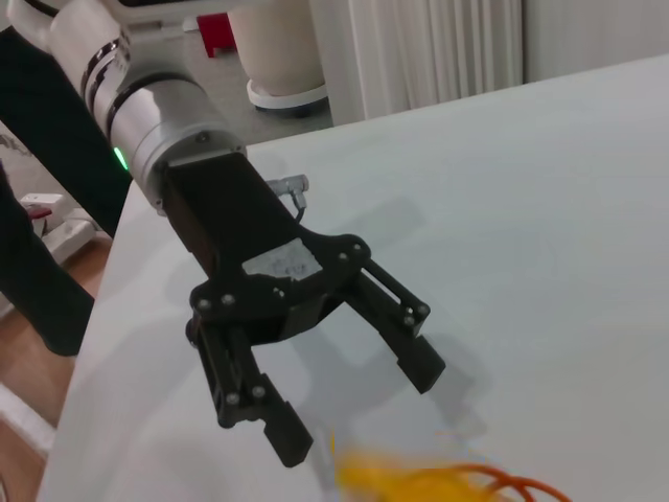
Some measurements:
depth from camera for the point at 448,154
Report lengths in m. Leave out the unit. 0.550
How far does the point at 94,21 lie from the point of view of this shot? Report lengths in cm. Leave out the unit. 36.6
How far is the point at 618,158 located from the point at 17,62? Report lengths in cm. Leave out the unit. 92.1
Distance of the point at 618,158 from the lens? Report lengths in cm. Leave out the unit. 49.7
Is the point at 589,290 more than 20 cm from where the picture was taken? Yes.
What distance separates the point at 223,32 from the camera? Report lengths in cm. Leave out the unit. 308.2
